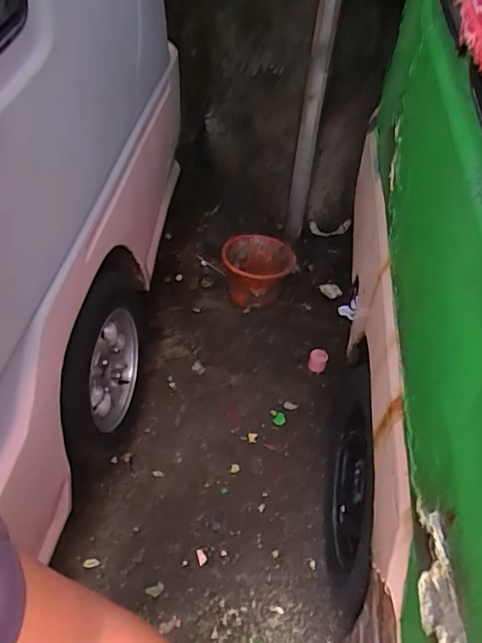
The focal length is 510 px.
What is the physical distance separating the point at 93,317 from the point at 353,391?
723 millimetres

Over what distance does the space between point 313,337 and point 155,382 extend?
1.887 ft

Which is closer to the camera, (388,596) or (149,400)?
(388,596)

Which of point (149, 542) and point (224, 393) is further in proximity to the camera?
point (224, 393)

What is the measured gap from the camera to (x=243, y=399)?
1593mm

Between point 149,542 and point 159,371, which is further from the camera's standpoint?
point 159,371

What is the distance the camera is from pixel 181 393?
159.6 centimetres

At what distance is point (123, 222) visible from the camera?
1.150 metres

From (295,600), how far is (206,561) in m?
0.238

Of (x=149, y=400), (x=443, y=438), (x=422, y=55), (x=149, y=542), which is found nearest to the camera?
(x=443, y=438)

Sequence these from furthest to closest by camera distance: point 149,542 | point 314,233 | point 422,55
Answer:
point 314,233, point 149,542, point 422,55

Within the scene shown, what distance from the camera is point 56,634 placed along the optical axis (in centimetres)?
30.0

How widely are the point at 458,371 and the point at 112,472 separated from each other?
1.107m

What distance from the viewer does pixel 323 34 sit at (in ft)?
5.142

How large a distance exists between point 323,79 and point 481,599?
158.0 cm

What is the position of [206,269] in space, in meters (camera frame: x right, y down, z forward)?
(-0.132, -0.200, 1.952)

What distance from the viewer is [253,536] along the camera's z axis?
1.315 meters

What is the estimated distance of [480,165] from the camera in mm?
591

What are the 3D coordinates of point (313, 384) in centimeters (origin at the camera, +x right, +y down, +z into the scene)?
(23.7, 20.6, 165.0)

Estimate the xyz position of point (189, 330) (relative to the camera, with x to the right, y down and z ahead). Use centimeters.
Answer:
(-18.2, 3.2, 177.0)

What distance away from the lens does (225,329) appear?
1.766m

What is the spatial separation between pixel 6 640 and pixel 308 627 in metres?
1.115

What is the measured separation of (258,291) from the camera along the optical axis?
1.749 meters
